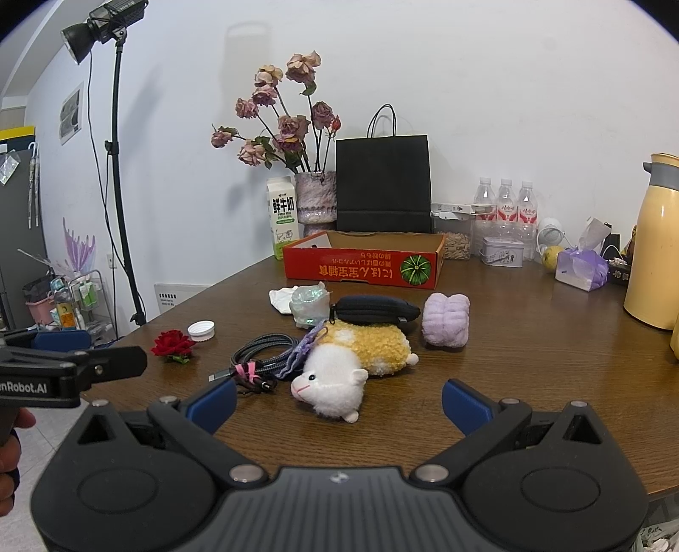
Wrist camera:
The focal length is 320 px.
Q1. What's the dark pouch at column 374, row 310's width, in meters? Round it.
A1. Maybe 0.03 meters.

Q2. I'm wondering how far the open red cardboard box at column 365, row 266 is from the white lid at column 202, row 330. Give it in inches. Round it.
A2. 13 inches

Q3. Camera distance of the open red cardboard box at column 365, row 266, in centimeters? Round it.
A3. Its depth is about 61 centimeters.

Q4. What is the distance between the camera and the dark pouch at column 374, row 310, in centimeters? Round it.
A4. About 32 centimeters.

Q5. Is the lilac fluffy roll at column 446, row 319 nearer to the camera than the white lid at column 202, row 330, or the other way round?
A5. That would be the lilac fluffy roll.

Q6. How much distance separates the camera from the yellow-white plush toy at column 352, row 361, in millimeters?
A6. Depth: 282 millimeters.

